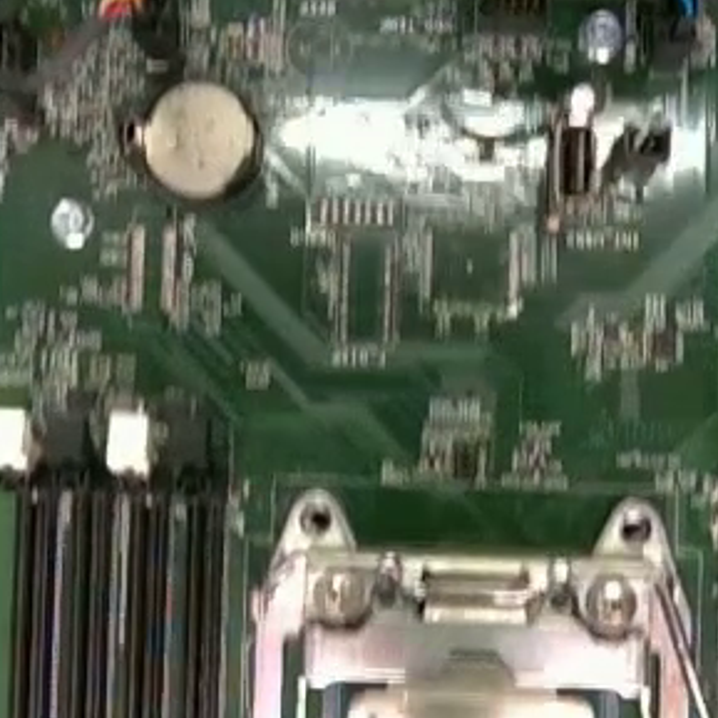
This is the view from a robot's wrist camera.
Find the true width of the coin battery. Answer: 20 millimeters
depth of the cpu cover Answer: 168 millimeters
